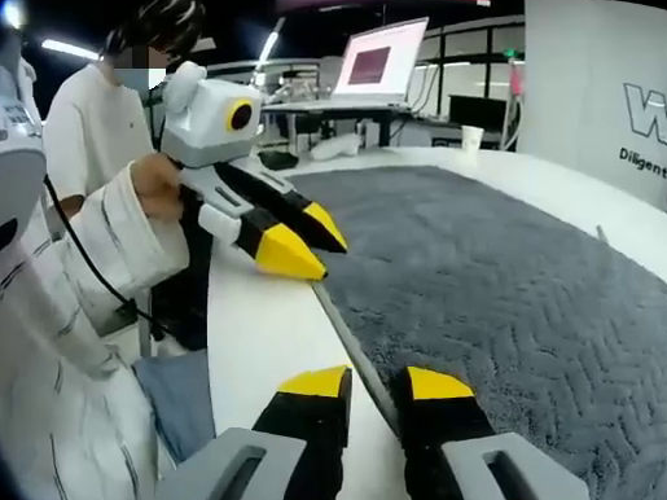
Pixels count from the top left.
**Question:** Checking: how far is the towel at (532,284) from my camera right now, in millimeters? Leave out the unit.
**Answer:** 173

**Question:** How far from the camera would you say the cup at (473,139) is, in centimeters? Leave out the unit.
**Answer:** 73.5

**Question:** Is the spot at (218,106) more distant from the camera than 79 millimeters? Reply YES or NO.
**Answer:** YES.

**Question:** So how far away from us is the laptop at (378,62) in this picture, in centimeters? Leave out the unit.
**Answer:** 60.8

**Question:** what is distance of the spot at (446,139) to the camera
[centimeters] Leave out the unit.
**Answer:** 219.4

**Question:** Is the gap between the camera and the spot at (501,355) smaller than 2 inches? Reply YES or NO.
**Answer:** NO.

